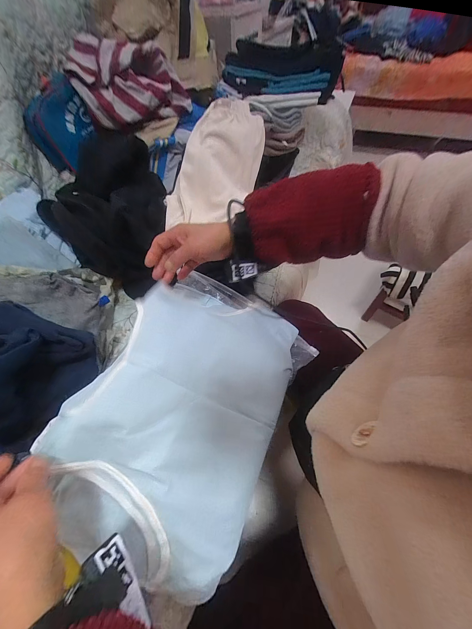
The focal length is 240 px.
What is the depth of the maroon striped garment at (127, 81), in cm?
66.2
